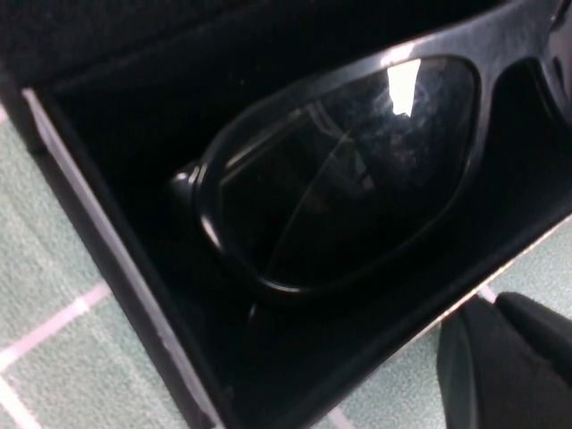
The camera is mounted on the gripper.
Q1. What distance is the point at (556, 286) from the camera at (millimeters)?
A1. About 138 mm.

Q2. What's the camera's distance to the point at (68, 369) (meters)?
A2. Depth: 0.102 m.

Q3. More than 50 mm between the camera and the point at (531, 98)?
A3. yes

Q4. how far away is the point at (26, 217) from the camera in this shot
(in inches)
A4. I'd estimate 4.1 in.

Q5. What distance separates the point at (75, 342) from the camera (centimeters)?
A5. Estimated at 10.3 cm.

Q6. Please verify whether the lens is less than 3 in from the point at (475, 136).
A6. no

